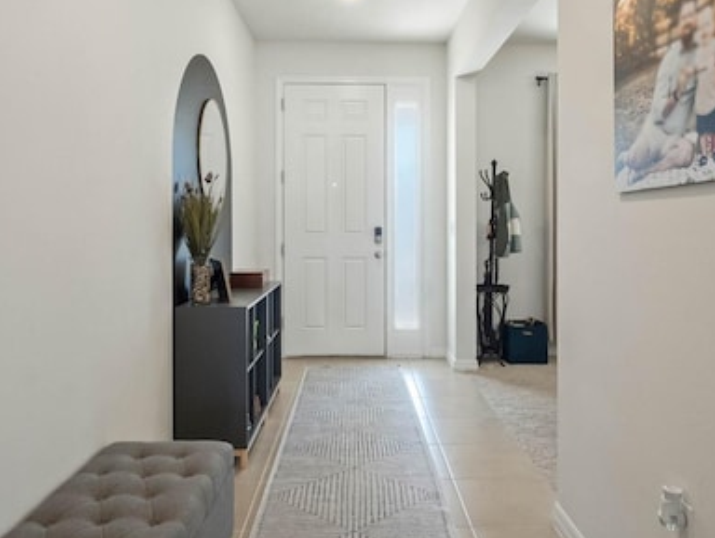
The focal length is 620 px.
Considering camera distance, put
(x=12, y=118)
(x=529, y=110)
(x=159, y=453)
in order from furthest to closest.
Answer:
(x=529, y=110) → (x=159, y=453) → (x=12, y=118)

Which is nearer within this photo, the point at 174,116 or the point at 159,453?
the point at 159,453

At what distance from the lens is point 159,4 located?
2682mm

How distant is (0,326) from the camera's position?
5.03 ft

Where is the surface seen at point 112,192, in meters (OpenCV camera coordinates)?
(-0.87, -0.28, 2.21)

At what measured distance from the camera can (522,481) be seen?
2.92 metres

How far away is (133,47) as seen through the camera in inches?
93.7

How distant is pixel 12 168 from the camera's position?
61.1 inches

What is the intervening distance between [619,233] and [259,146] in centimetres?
398

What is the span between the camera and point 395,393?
14.4 feet

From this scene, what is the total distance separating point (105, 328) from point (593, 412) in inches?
65.4

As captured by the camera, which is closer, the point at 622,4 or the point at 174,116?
the point at 622,4

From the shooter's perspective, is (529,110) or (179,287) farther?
(529,110)

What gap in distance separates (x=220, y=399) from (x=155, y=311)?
578 millimetres

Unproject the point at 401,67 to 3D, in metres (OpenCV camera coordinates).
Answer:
(0.39, -1.78, 5.32)

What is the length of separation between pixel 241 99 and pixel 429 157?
170cm

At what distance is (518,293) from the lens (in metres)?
5.61

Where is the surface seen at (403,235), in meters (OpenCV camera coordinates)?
(0.40, -0.30, 5.45)

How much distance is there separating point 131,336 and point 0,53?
1220mm

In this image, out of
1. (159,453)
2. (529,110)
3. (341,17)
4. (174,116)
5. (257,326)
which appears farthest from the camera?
(529,110)

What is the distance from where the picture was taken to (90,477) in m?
1.87

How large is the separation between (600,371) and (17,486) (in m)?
1.68

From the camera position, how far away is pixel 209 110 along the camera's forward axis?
3630mm
